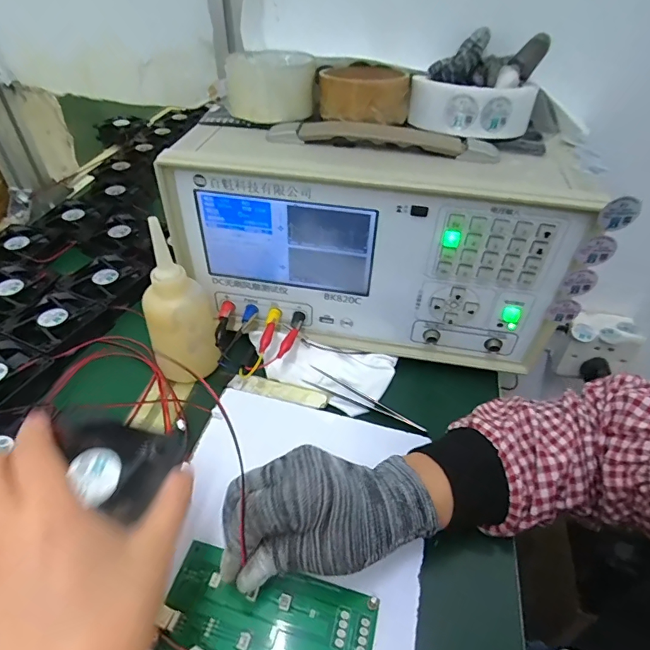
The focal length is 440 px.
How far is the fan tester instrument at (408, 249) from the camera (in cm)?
42.7
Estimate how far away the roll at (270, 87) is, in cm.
41.3
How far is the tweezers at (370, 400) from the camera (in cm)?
41.6
